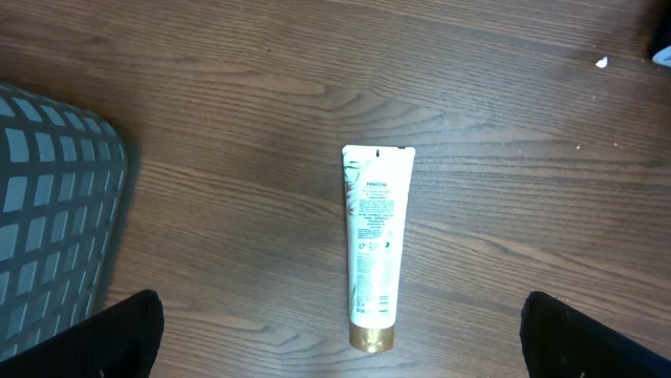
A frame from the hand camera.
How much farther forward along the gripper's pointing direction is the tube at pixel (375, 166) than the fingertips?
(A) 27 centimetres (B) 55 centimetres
A

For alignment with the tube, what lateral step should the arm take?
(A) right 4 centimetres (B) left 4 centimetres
A

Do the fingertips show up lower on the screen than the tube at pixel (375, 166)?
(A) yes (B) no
A

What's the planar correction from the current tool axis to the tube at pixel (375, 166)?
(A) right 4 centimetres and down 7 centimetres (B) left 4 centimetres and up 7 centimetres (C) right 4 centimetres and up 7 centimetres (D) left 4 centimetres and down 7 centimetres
A

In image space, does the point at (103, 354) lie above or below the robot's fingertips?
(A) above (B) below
B

